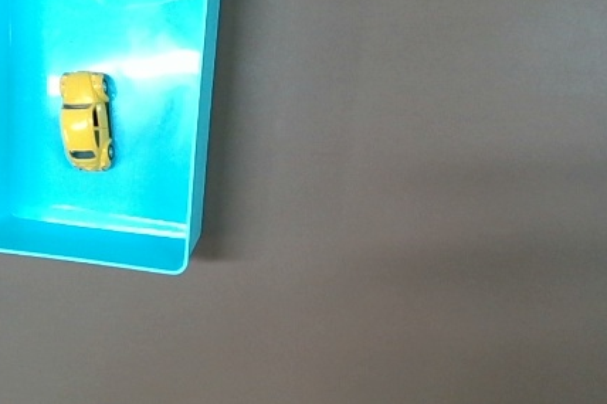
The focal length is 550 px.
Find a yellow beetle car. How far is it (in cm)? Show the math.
Location: (84, 90)
Edge pixels: (81, 71), (90, 171)
Apparent size = sqrt((90 - 81)^2 + (171 - 71)^2) = 100 px
Real size ≈ 10.4 cm
Depth = focal length * real size / apparent size = 550 * 10.4 / 100 = 57.2 cm
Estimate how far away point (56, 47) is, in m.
0.593
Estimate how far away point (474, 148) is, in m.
0.611
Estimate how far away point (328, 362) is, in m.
0.672
